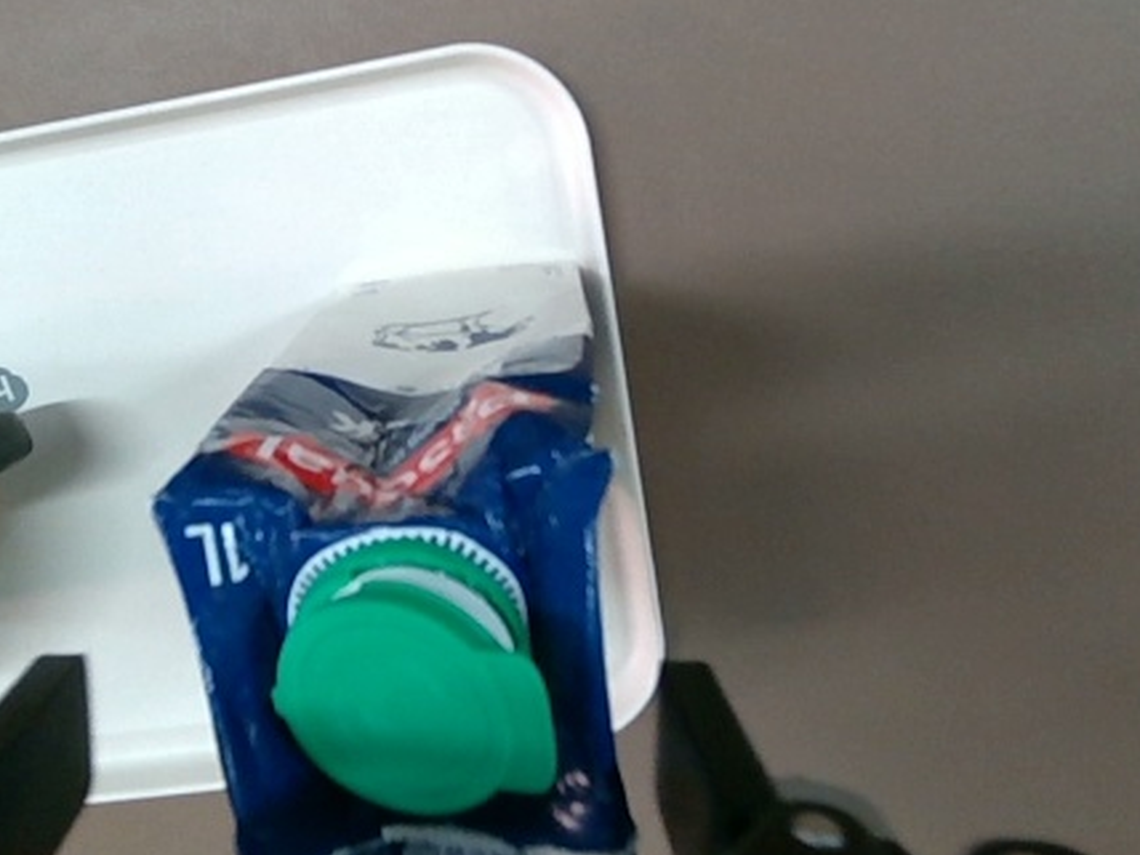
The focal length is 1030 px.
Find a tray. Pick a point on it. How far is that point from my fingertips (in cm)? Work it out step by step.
Where the fingertips would meet: pixel (383, 693), depth ≈ 16.4 cm
Tray: pixel (99, 273), depth ≈ 31.6 cm
Ahead = object depth − fingertip depth = 31.6 − 16.4 = 15.2 cm
Right of the fingertips ≈ -9.7 cm
Down from the fingertips ≈ -7.4 cm
Total distance = √(ahead² + right² + down²) = √(15.2² + (-9.7)² + (-7.4)²) = 19.5 cm
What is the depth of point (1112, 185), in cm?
29.2
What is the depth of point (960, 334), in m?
0.301
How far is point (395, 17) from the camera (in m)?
0.300
